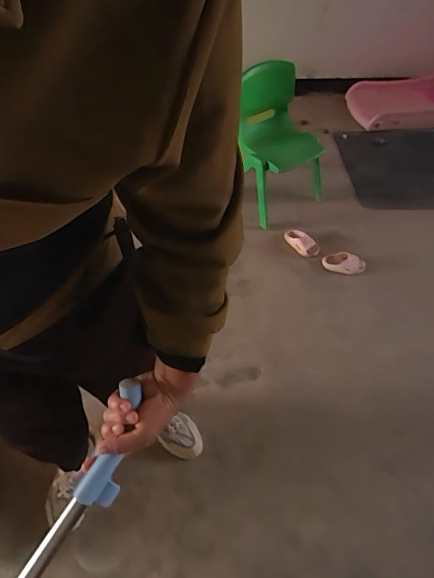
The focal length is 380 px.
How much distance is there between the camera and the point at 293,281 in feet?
4.816

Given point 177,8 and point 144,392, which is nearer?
point 177,8

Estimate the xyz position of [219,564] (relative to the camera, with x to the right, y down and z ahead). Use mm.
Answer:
(6, 654, 911)

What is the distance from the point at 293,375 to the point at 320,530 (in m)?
0.451

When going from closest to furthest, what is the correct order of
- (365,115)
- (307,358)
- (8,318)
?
(8,318) → (307,358) → (365,115)

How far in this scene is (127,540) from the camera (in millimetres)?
943

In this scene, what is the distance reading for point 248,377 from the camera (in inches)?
48.32

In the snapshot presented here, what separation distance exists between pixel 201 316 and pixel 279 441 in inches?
33.01

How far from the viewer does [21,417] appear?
65.1cm

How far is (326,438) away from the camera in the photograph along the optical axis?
1156mm

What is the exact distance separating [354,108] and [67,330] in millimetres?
2348

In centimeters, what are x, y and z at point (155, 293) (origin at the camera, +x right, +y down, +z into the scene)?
(-6.8, 0.5, 42.3)

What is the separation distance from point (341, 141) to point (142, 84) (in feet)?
7.224

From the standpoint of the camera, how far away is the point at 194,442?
1.061 m

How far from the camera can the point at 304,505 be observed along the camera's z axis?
0.985m

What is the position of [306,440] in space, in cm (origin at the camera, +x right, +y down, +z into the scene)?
(26.7, 44.9, 112.8)

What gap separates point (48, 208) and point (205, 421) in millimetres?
993

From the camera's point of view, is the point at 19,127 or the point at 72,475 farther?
the point at 72,475

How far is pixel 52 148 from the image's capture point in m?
0.196

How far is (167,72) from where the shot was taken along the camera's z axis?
0.598ft

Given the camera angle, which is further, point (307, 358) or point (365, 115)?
point (365, 115)

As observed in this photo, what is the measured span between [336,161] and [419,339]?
1160 mm

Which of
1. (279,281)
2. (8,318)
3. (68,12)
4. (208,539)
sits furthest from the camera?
(279,281)
